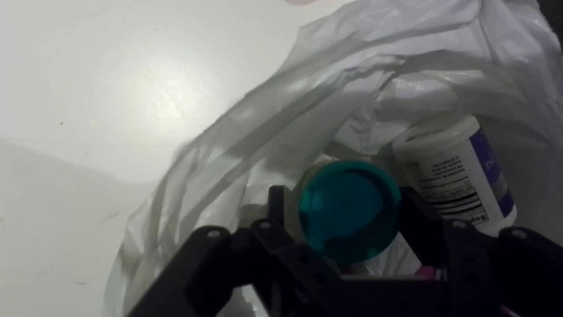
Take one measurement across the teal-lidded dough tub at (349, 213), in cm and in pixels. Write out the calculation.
True size ≈ 5.0 cm
Edge pixels: (342, 264), (349, 160)
Size in the image = √((349 - 342)² + (264 - 160)²) = 104 px
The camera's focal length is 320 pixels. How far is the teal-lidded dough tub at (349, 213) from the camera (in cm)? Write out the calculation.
Distance = focal length · true size / size in the image = 320 · 5.0 / 104 = 15.4 cm
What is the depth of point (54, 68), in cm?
19.3
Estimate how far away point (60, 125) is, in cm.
19.8
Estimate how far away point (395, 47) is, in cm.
12.8
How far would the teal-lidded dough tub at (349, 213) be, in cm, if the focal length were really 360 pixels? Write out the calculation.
Distance = focal length · true size / size in the image = 360 · 5.0 / 104 = 17.3 cm
